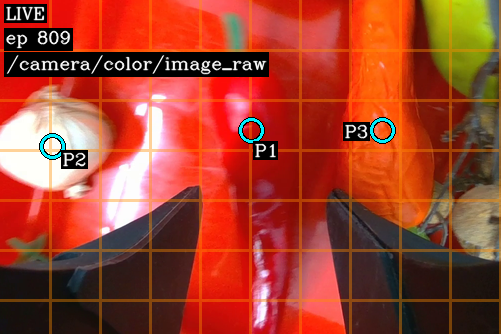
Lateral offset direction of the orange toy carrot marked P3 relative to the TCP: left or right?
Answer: Should be right.
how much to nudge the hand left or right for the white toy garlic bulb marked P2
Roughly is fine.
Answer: That's 9 cm to the left.
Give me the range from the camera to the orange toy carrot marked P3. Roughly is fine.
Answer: Looks like 13 cm.
